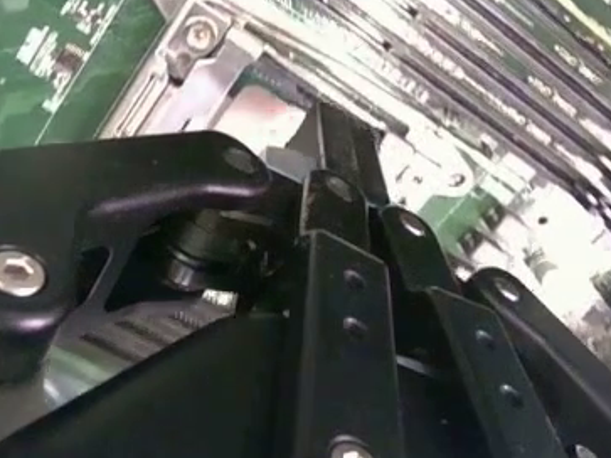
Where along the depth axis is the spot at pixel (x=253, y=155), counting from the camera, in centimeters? 11.7 centimeters
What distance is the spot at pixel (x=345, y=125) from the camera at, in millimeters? 150 millimeters
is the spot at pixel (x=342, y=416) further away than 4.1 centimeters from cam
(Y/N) Y
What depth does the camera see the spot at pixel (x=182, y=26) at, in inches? 6.2 inches
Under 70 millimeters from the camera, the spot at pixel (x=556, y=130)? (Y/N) N
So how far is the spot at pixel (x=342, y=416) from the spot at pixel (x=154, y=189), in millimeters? 43 millimeters
